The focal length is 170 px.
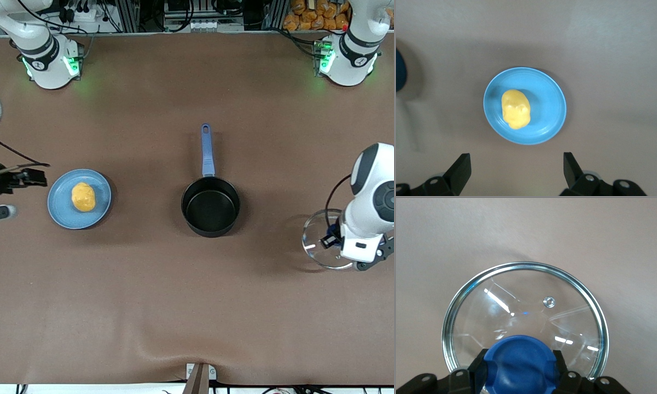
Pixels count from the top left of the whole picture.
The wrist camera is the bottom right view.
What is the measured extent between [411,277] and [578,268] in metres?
0.251

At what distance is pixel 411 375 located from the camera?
0.298 metres

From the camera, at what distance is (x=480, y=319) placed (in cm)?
25.0

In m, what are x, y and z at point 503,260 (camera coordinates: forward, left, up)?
(0.248, 0.033, 0.050)

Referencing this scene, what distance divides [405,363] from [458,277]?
0.180 meters

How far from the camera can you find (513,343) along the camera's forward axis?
13.5 centimetres

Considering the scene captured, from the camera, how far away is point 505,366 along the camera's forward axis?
13.6 cm

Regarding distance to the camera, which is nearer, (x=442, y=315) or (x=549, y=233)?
(x=549, y=233)

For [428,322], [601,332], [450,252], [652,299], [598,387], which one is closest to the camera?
[598,387]

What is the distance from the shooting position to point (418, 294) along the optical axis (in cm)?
27.3

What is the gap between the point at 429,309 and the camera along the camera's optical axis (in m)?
0.274

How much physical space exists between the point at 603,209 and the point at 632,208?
0.036m

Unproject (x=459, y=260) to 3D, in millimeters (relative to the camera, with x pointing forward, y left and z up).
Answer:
(256, 98, 52)

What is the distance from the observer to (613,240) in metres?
0.224

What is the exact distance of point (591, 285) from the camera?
0.236m

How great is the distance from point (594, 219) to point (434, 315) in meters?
0.271

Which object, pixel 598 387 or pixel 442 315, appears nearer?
pixel 598 387
